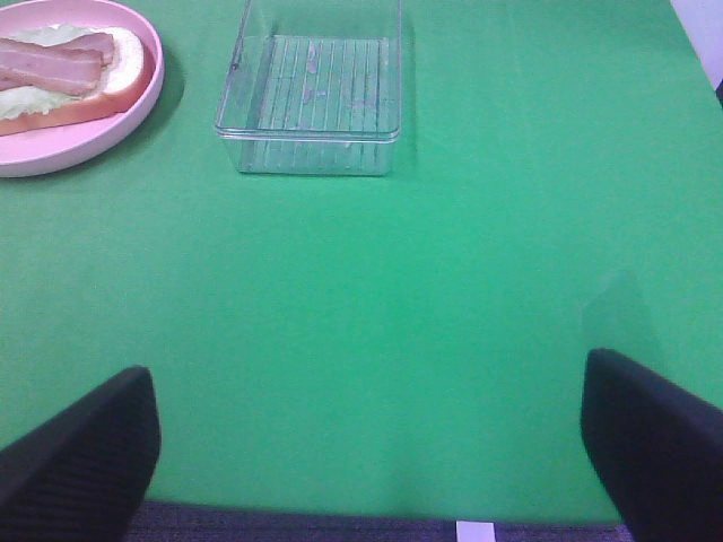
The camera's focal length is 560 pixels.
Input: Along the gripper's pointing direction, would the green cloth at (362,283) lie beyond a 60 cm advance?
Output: No
